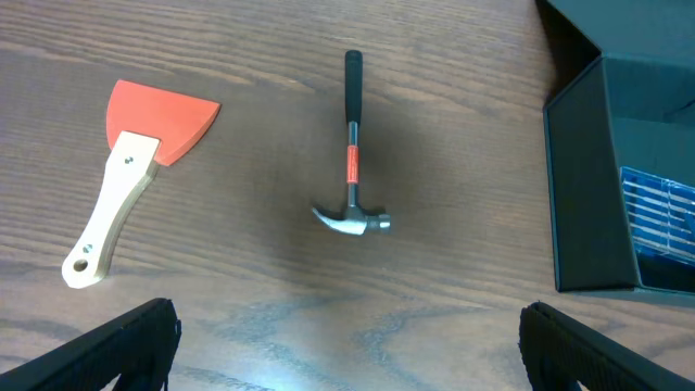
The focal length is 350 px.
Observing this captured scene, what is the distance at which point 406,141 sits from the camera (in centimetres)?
32.9

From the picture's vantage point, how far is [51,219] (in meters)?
0.29

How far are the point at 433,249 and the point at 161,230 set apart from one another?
229 millimetres

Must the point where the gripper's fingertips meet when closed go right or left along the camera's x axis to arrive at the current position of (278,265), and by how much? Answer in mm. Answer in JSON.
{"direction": "left", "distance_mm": 58}

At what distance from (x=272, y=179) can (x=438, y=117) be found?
167 mm

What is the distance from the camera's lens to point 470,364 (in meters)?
0.28

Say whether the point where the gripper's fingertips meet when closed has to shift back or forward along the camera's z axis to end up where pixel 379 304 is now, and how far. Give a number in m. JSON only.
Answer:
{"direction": "forward", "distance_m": 0.189}

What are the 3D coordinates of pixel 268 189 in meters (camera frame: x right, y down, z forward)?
(-0.071, -0.006, 0.308)

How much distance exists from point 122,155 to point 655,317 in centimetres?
46.8

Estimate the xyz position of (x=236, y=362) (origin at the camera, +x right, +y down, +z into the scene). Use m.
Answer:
(-0.087, 0.126, 0.266)

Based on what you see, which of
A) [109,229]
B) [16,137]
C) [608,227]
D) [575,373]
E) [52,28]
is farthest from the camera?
[52,28]

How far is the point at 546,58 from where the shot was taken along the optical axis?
1.208 ft

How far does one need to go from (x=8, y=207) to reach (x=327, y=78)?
0.968ft

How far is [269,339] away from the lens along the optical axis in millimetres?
272

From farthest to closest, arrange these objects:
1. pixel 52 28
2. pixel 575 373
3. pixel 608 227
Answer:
pixel 52 28
pixel 608 227
pixel 575 373

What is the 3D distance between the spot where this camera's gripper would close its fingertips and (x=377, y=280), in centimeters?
19.9

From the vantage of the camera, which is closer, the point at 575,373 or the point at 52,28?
the point at 575,373

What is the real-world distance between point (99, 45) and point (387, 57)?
0.932 ft

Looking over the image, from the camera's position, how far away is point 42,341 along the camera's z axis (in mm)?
262

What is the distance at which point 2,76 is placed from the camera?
0.33 metres

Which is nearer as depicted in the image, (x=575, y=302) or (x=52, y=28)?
(x=575, y=302)

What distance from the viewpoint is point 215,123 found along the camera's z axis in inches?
12.75

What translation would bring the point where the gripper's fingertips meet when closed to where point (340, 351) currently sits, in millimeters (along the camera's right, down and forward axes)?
(-7, 86, 177)

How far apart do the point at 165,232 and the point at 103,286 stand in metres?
0.06

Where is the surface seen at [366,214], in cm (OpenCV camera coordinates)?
(1.4, 1.6, 30.2)

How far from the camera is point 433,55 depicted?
360 mm
